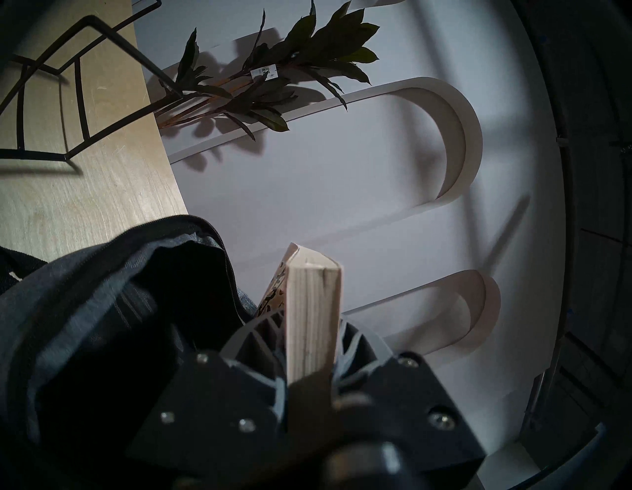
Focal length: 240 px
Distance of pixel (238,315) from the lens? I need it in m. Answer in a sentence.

Pixel (238,315) is at a depth of 0.24 m.

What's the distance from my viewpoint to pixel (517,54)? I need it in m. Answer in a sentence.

The z-distance from the camera to pixel (517,54) is 1.25 m.

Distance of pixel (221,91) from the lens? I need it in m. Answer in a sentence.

Relative to the camera, pixel (221,91) sits at a depth of 1.02 m.

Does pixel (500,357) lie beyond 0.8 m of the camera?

Yep.

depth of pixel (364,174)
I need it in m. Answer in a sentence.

The range from the camera to pixel (364,174) is 1.59 m.

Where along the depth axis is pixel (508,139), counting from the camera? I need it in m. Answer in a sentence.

Pixel (508,139) lies at roughly 1.40 m from the camera.

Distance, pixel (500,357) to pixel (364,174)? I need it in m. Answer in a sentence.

The distance from pixel (500,357) to pixel (364,174) is 2.01 m.

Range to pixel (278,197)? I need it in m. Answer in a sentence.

The range from the camera to pixel (278,197) is 1.59 m.

